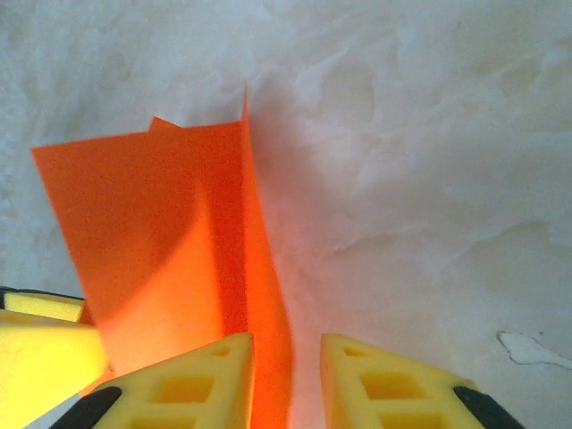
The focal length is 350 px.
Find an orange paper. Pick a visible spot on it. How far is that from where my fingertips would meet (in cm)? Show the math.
Where the fingertips would meet: at (288, 351), depth ≈ 9.3 cm
Orange paper: at (189, 206), depth ≈ 12.0 cm
Ahead = object depth - fingertip depth = 12.0 - 9.3 = 2.7 cm
Right of the fingertips ≈ -3.4 cm
Down from the fingertips ≈ -4.0 cm
Straight-line distance = √(ahead² + right² + down²) = √(2.7² + (-3.4)² + (-4.0)²) = 5.9 cm
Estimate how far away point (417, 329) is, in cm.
9.8
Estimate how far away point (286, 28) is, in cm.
13.5
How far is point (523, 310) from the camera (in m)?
0.08
